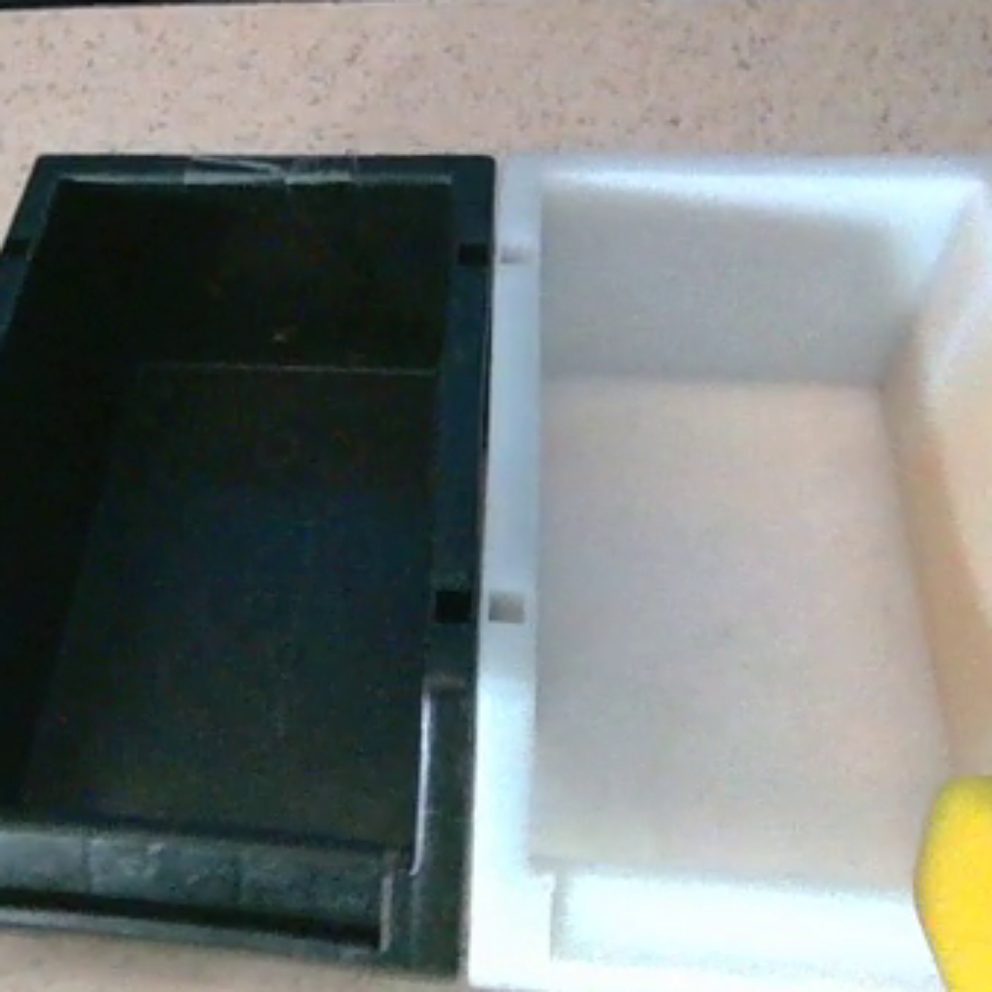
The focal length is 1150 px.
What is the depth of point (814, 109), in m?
0.393
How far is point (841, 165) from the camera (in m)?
0.270
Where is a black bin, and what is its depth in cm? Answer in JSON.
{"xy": [215, 580], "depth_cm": 30.8}
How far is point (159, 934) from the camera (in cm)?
23.1
